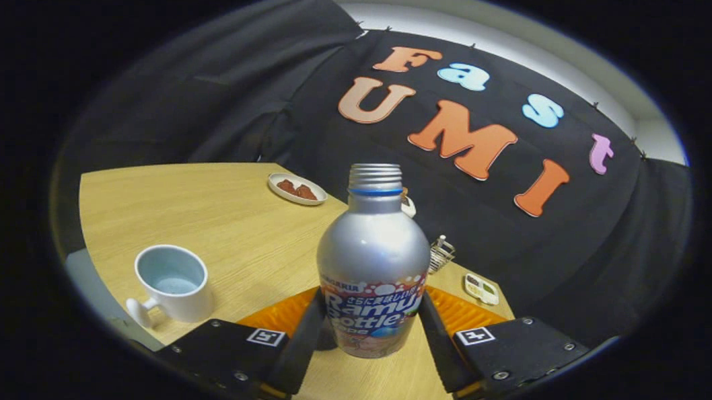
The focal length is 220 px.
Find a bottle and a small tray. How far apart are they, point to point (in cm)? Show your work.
Bottle: at (372, 258), depth ≈ 10.0 cm
Small tray: at (481, 289), depth ≈ 63.3 cm
Difference across the image ≈ 50.1 cm
Depth difference = 63.3 - 10.0 = 53.3 cm
Distance = √(difference across the image² + depth difference²) = √(50.1² + 53.3²) = 73.1 cm
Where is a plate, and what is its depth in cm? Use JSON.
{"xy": [297, 188], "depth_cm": 71.9}
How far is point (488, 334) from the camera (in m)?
0.07
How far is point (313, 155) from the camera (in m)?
0.95
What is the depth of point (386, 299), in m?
0.10
